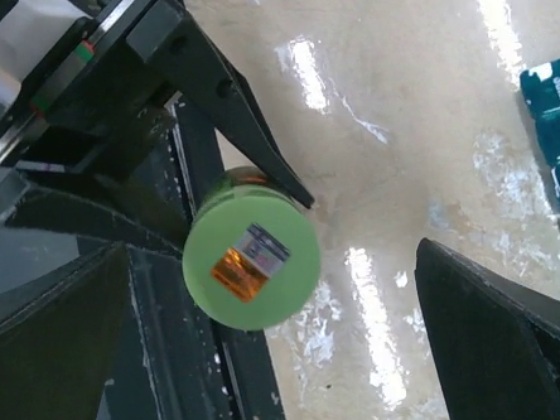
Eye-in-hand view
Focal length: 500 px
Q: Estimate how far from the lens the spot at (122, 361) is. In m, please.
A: 0.40 m
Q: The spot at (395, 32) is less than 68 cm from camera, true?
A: yes
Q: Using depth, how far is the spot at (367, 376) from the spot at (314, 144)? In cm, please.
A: 16 cm
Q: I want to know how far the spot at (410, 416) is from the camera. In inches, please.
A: 13 in
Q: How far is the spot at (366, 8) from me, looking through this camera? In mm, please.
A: 343 mm
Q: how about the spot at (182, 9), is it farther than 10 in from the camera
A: no
